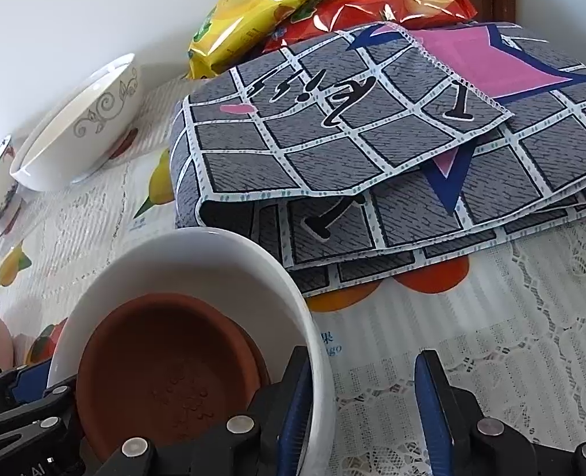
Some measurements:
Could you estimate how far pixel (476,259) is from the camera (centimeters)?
14.4 centimeters
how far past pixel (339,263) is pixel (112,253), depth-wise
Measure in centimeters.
8.4 centimeters
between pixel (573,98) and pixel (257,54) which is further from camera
Pixel (257,54)
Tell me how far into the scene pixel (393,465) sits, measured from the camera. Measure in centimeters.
10.8 centimeters
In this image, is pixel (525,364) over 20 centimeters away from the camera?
No
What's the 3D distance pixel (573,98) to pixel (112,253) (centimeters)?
30.8 centimeters
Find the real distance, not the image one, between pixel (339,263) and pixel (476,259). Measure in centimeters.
6.2 centimeters
